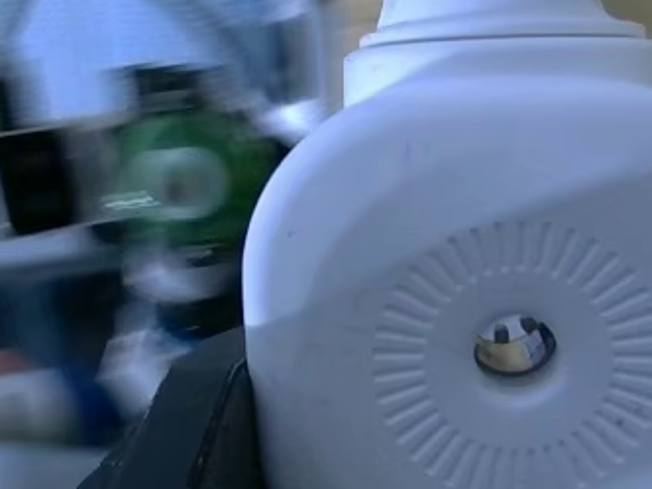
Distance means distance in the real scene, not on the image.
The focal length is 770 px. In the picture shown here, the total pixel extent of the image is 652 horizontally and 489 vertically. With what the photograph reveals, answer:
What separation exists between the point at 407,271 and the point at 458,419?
0.016 m

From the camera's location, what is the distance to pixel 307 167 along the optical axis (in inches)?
2.96

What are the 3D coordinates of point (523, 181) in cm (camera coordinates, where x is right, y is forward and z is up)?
(1.9, 7.1, 0.6)

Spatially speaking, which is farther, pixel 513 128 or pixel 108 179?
pixel 108 179

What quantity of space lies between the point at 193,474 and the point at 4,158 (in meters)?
0.270

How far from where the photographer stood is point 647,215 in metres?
0.069

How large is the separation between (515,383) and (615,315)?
0.013 meters

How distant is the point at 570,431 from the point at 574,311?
0.50 inches

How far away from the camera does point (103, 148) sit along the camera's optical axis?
327 mm

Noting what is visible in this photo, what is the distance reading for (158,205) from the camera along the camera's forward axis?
32.1cm

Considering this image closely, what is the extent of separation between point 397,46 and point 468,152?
0.054 feet

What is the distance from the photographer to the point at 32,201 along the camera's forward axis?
0.314 meters

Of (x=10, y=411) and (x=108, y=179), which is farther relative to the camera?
(x=10, y=411)

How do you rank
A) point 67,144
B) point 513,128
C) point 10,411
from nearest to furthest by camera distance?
point 513,128 → point 67,144 → point 10,411

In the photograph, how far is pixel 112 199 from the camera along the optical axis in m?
0.330

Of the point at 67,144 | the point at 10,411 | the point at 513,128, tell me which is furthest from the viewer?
the point at 10,411

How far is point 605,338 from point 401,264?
0.022 metres

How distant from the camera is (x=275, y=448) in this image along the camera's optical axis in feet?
0.265

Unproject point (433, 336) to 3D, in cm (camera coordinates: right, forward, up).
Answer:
(1.1, 7.6, -0.9)

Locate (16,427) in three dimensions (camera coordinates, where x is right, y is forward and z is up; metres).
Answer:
(-0.163, 0.434, -0.098)

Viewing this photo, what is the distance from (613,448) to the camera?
0.075 metres

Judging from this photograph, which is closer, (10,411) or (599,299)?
(599,299)

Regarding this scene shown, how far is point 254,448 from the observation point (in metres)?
0.083
